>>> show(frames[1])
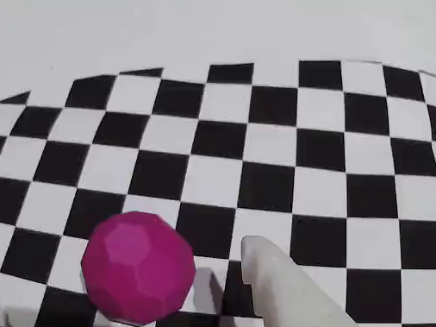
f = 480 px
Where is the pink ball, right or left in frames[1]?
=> Left
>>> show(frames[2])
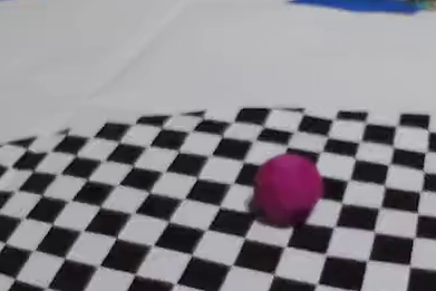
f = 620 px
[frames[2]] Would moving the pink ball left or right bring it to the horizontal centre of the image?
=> Left
